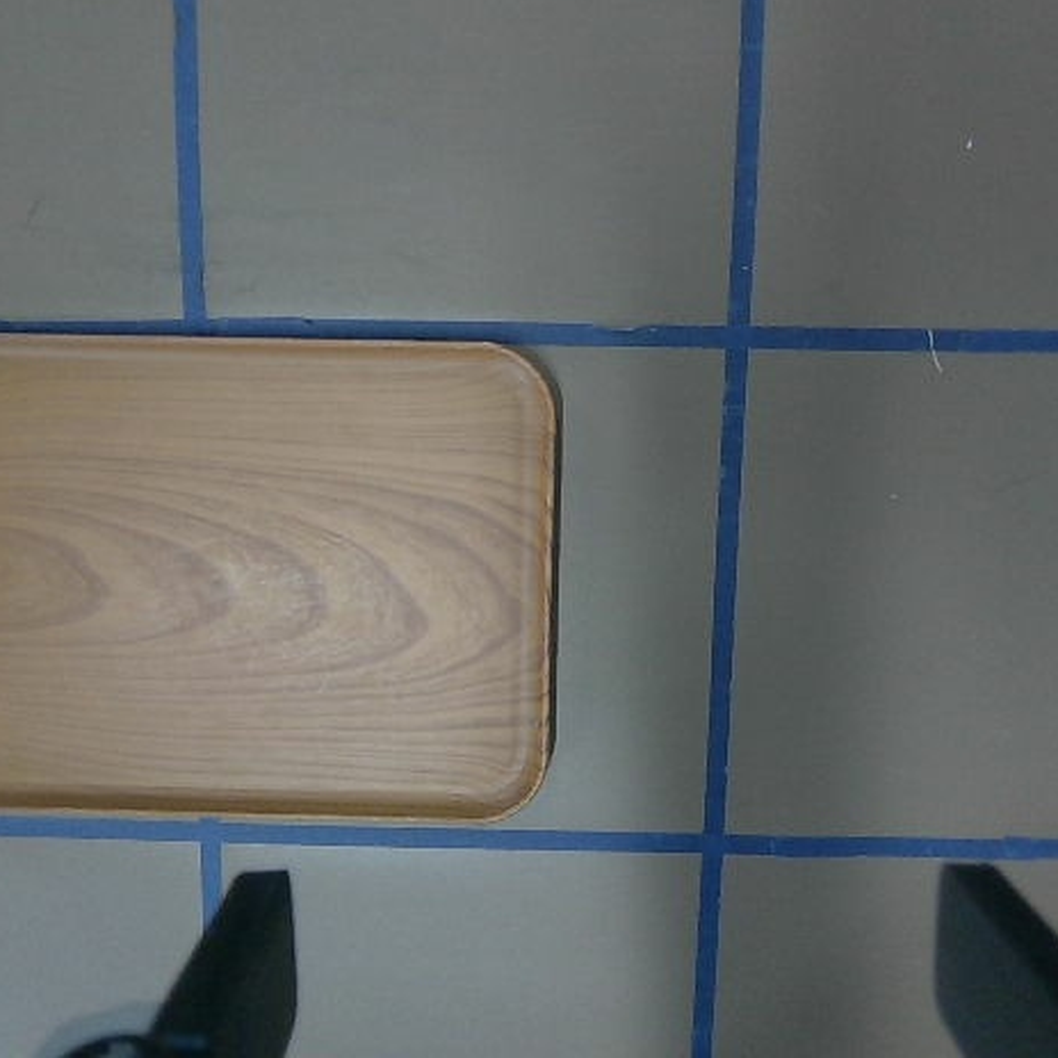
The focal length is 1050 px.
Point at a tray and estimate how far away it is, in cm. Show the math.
Position in the image: (217, 578)
Endpoints: (204, 809), (212, 340)
Apparent size = √((212 − 204)² + (809 − 340)²) = 469 px
Actual size ≈ 22.3 cm
Depth = focal length × actual size / apparent size = 1050 × 22.3 / 469 = 49.9 cm
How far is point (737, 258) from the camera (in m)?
0.466
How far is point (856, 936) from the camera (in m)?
0.513
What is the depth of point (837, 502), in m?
0.481
